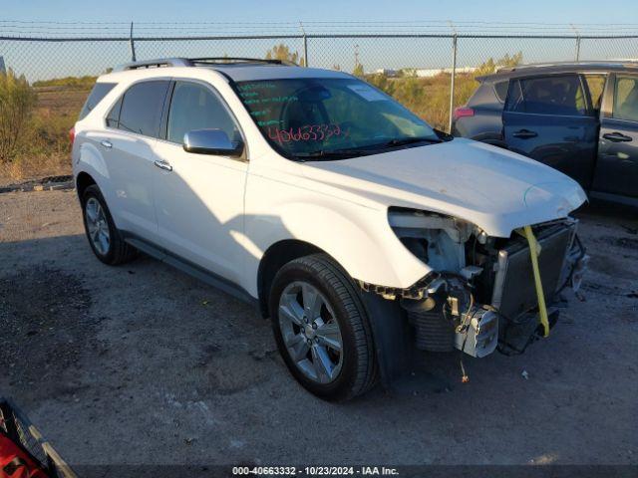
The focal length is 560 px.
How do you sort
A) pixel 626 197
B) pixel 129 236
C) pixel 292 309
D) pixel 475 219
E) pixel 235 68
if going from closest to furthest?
1. pixel 475 219
2. pixel 292 309
3. pixel 235 68
4. pixel 129 236
5. pixel 626 197

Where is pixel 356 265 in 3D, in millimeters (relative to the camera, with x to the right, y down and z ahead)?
(185, 131, 2764)

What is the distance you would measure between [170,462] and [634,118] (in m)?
5.75

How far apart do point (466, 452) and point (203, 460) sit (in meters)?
1.31

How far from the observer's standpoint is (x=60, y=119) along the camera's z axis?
43.7ft

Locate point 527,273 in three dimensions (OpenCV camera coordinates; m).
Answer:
(1.10, 0.18, 2.94)

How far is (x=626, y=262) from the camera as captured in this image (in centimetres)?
528

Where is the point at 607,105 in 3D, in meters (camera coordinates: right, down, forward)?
(3.18, -1.48, 6.15)

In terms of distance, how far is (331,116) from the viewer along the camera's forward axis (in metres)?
3.89

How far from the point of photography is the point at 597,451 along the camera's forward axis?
2797 millimetres

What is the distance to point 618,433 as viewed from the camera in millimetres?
2926

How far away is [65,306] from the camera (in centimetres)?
457

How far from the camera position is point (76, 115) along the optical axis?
1447 centimetres

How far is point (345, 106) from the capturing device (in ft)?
13.3

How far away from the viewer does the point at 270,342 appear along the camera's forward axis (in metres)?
3.93

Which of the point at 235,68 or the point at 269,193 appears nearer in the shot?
the point at 269,193

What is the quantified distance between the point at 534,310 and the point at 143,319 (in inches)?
112

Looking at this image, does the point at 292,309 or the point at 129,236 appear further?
the point at 129,236

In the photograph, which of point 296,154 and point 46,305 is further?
point 46,305

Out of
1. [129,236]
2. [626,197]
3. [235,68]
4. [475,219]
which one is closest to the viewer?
[475,219]

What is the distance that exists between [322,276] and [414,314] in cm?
51

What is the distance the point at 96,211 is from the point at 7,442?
3584 mm

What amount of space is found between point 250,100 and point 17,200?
5956mm
